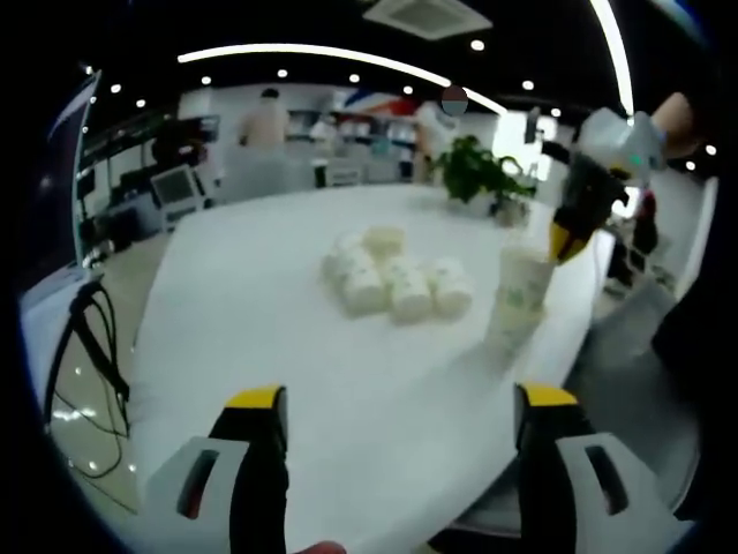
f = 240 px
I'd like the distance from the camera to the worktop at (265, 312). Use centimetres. ~32.7 centimetres
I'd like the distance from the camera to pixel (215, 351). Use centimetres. ~24.8 centimetres
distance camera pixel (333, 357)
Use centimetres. ~27.6 centimetres
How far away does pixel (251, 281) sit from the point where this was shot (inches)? ~15.4 inches
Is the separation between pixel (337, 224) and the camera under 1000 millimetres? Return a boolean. True
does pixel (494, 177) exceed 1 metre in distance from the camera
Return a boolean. False
